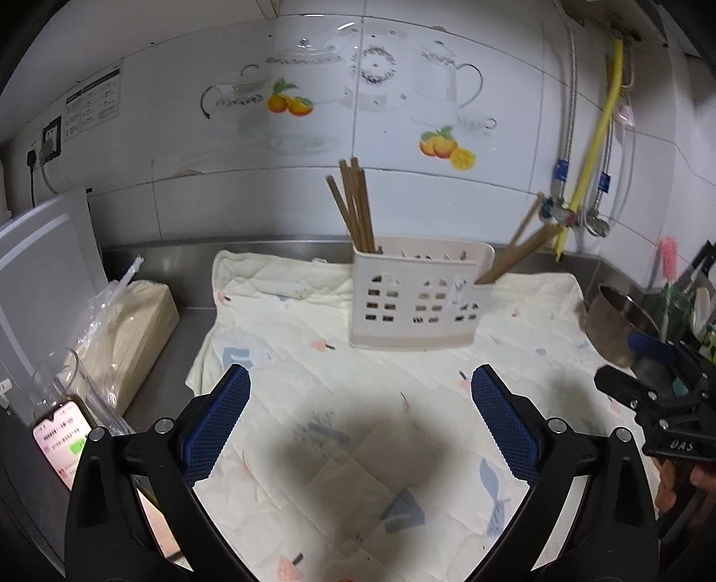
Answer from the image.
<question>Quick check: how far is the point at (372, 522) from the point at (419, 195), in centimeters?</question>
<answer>43.0 centimeters</answer>
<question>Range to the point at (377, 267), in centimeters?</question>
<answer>31.0 centimeters</answer>
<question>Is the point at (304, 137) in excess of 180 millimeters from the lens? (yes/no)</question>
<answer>yes</answer>
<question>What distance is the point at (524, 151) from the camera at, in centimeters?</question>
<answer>38.1 centimeters</answer>
